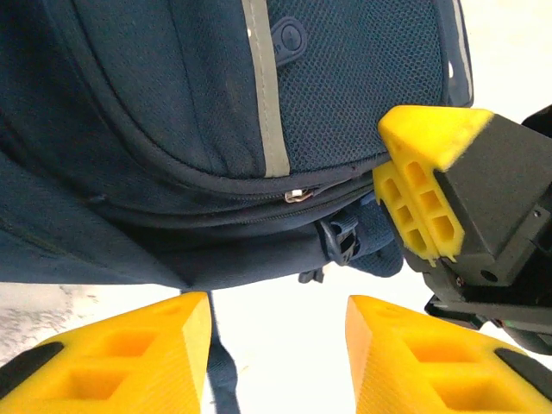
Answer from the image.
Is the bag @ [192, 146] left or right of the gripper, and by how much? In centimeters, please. left by 3.2cm
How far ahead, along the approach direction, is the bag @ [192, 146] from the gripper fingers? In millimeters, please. 48mm
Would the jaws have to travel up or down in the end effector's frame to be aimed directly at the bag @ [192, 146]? up
